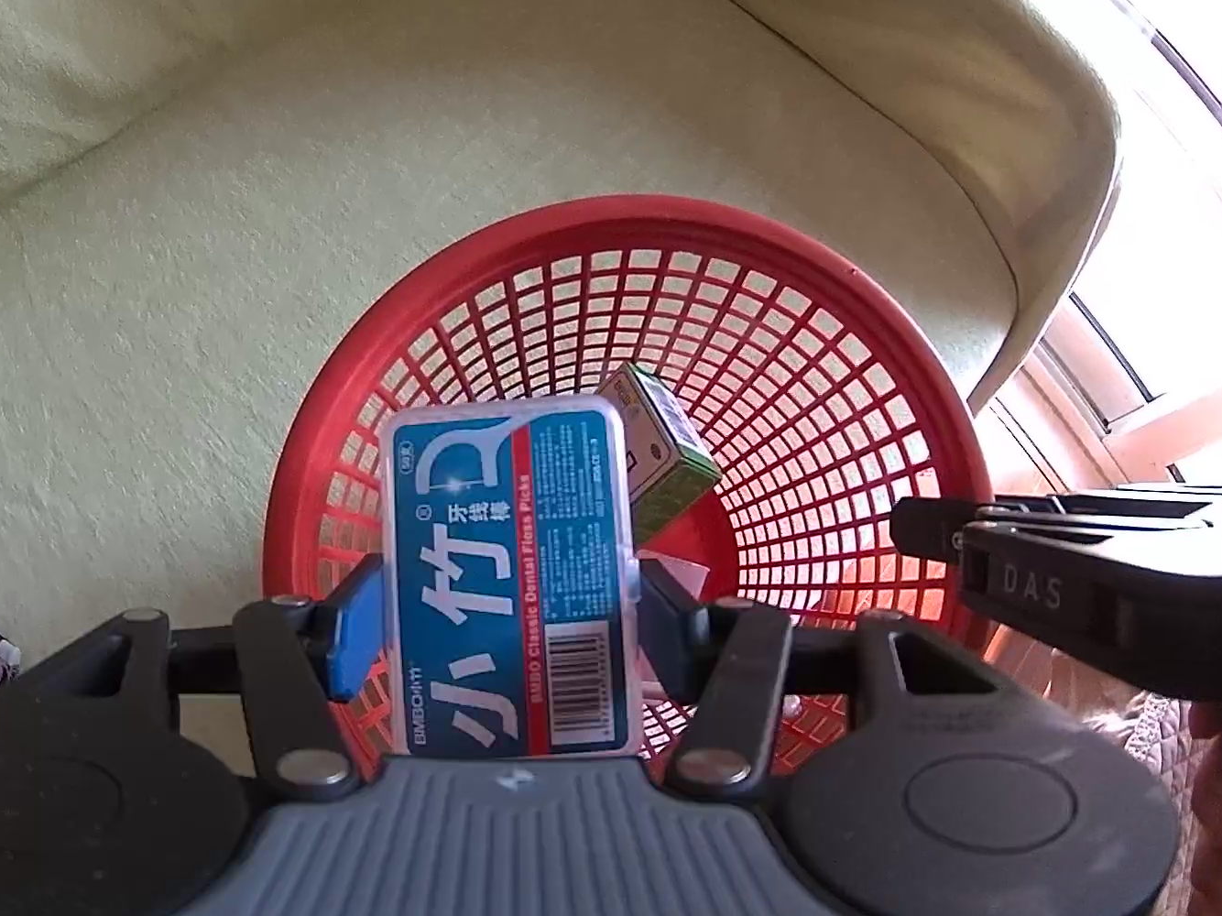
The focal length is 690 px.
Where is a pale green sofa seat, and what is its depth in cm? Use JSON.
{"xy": [167, 265], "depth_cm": 39.6}
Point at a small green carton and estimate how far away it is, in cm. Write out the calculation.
Pixel: (671, 457)
Endpoints: (641, 365), (680, 516)
Span in pixels = sqrt((680 - 641)^2 + (516 - 365)^2) = 156 px
True span: about 6.2 cm
Depth = focal length * true span / span in pixels = 690 * 6.2 / 156 = 27.4 cm
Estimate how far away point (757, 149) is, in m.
0.455
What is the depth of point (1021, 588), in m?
0.123
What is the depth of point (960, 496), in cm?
17.8
